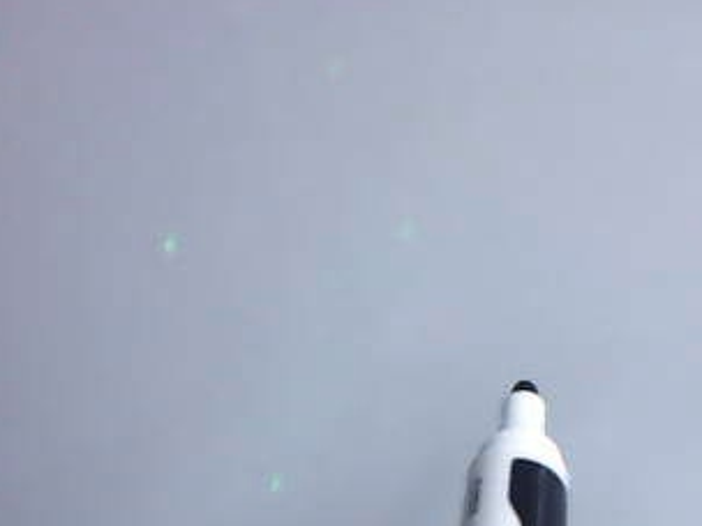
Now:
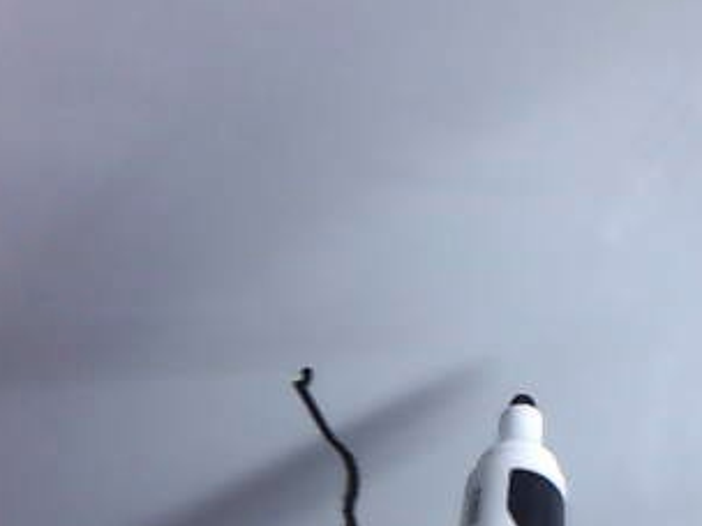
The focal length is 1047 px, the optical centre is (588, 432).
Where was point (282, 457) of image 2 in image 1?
out of view
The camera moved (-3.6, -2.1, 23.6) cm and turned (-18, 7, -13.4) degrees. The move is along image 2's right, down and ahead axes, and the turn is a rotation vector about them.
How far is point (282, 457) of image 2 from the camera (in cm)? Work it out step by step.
Match in image 1: out of view, so can't triangulate
Depth ≈ 23.4 cm
